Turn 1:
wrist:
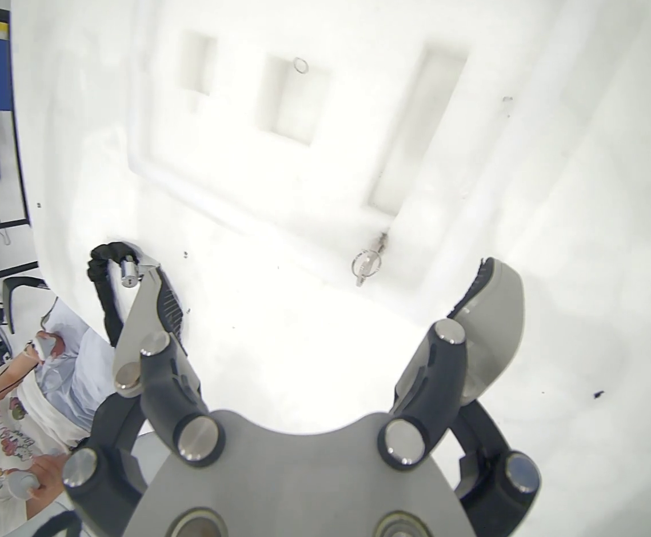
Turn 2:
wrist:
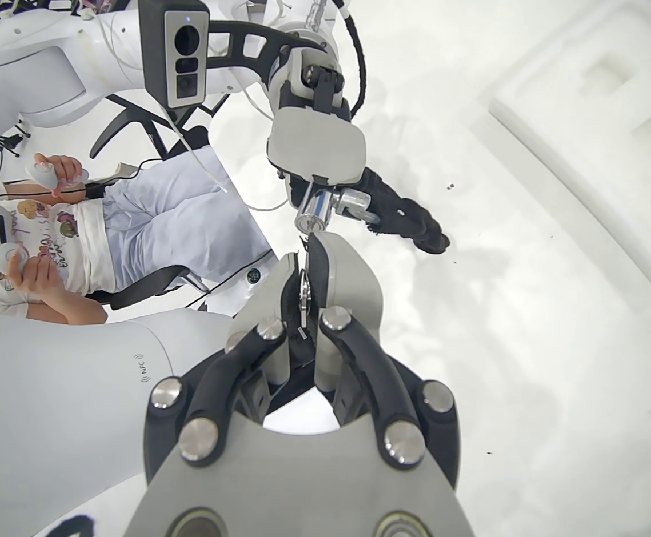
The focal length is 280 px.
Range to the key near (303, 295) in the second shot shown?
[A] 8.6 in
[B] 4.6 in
B
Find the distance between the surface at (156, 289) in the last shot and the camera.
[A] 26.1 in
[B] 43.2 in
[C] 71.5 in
A
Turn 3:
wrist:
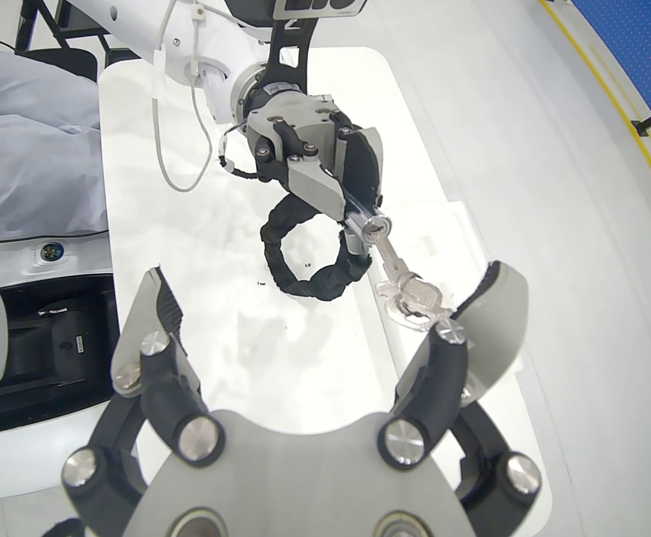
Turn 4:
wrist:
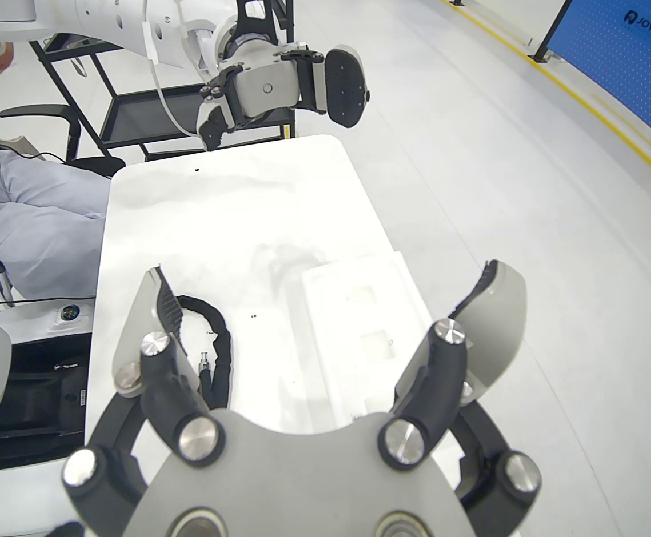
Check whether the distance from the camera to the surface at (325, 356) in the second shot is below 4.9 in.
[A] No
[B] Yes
B
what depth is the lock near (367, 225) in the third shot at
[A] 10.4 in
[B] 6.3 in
B
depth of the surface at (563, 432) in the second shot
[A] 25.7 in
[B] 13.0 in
B
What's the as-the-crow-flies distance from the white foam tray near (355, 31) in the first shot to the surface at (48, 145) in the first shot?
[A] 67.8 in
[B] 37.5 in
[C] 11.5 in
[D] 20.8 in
D
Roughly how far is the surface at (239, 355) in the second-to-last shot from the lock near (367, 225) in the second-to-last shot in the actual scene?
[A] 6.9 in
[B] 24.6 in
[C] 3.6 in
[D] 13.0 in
D
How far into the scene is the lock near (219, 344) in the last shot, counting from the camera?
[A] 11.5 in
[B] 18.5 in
B
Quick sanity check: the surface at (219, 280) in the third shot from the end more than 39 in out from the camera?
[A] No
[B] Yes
A
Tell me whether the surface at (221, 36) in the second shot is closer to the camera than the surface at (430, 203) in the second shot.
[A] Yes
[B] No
A
